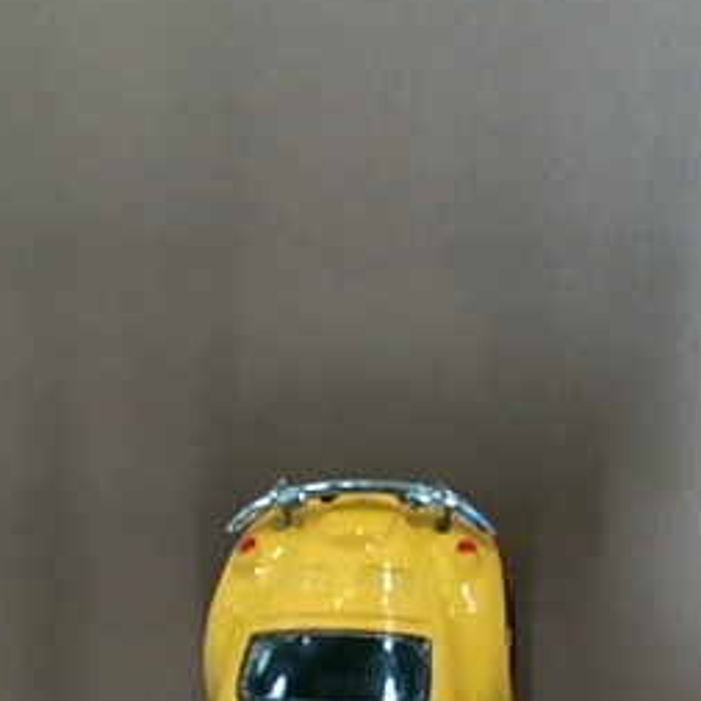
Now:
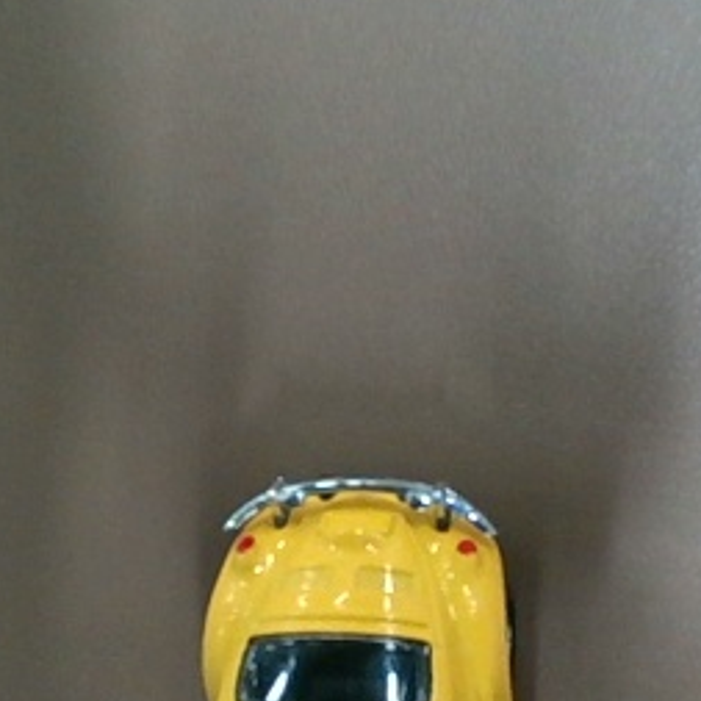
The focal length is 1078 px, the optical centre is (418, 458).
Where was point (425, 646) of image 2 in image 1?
moved
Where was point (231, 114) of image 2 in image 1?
out of view
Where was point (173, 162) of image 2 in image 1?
out of view
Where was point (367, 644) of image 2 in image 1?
moved
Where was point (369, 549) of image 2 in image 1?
moved
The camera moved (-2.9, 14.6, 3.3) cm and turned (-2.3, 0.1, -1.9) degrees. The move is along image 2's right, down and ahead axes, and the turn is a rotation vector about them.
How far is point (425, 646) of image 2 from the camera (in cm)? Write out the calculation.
In image 1: it moved, so can't triangulate
Estimated depth ≈ 13.7 cm
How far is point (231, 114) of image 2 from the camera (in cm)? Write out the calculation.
In image 1: out of view, so can't triangulate
Estimated depth ≈ 16.1 cm
